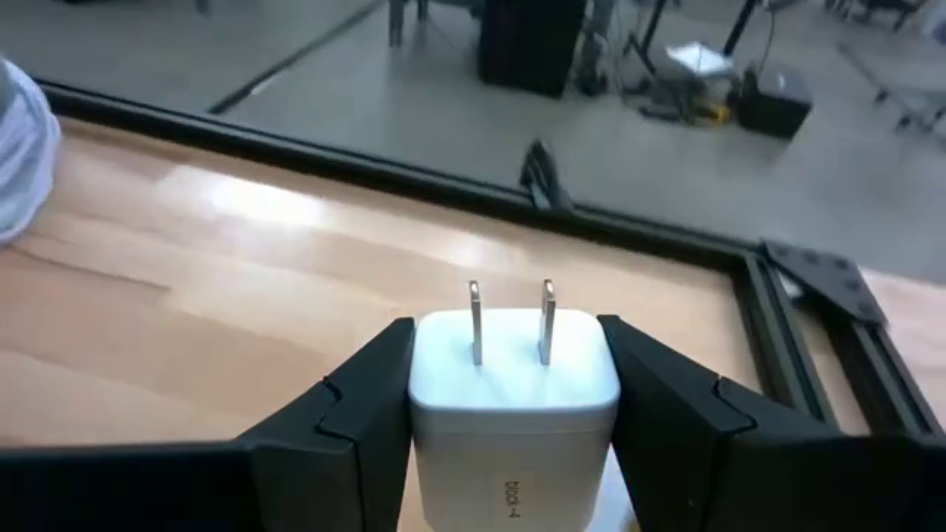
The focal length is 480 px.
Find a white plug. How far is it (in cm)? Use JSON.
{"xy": [512, 387], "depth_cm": 8.2}
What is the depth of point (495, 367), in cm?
8.6
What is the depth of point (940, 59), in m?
4.031
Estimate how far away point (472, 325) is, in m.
0.095
